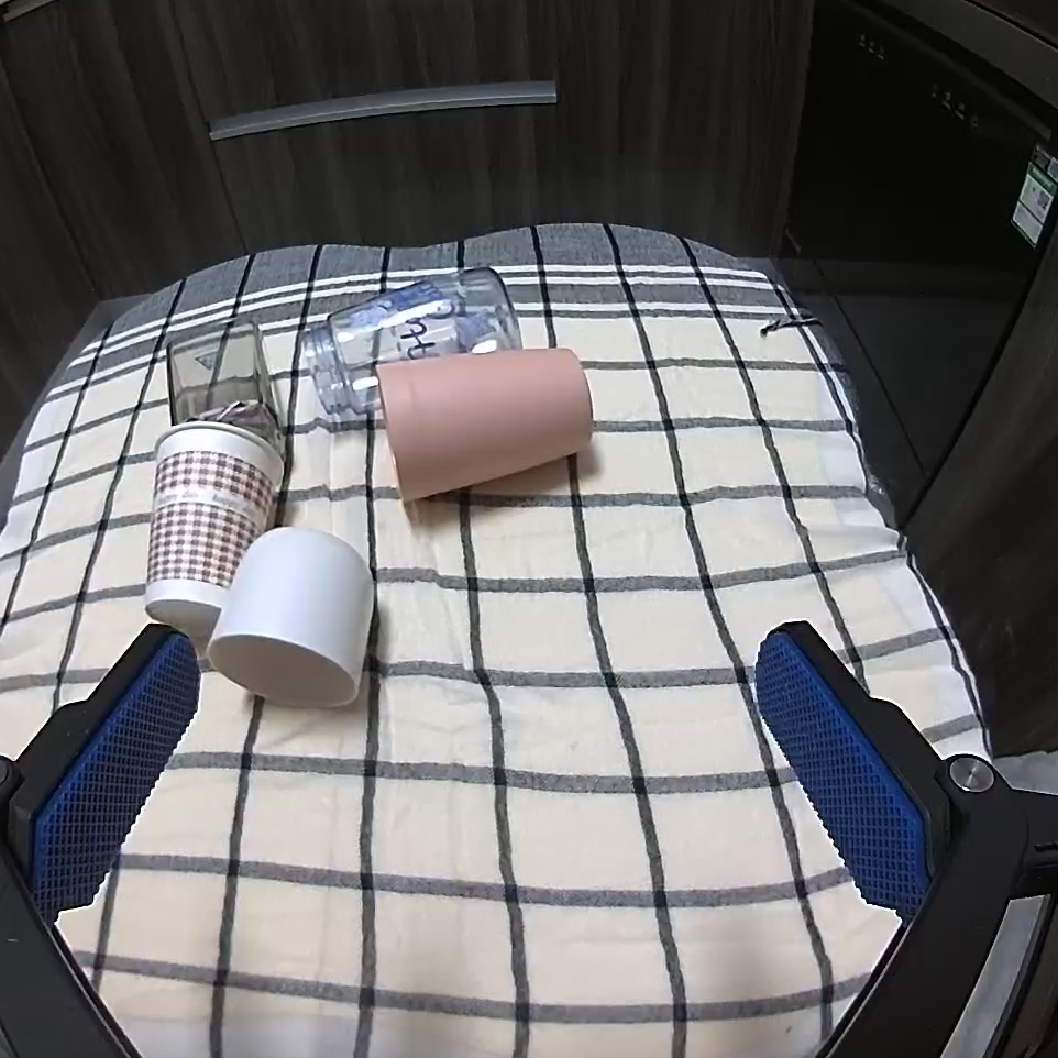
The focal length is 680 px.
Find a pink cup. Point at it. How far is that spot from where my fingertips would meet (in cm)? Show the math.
Where the fingertips would meet: at (481, 621), depth ≈ 12.9 cm
Pink cup: at (499, 411), depth ≈ 34.4 cm
Forward = object depth - fingertip depth = 34.4 - 12.9 = 21.5 cm
Right of the fingertips ≈ 1.1 cm
Down from the fingertips ≈ -4.8 cm
Straight-line distance = √(forward² + right² + down²) = √(21.5² + 1.1² + (-4.8)²) = 22.1 cm
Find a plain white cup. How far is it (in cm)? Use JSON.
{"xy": [291, 630], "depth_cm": 25.9}
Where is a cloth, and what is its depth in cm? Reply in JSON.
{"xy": [549, 873], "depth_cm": 23.6}
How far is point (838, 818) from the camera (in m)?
0.073
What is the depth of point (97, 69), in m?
0.924
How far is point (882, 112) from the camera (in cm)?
66.8
